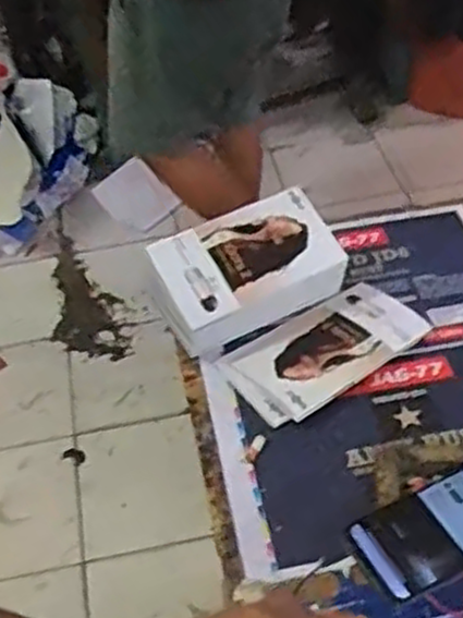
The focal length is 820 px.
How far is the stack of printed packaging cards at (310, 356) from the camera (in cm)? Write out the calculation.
Opposite edges: (245, 400), (401, 301)
Real size: about 18.0 cm
Apparent size = sqrt((401 - 245)^2 + (400 - 301)^2) = 185 px
Distance = focal length * real size / apparent size = 820 * 18.0 / 185 = 79.8 cm
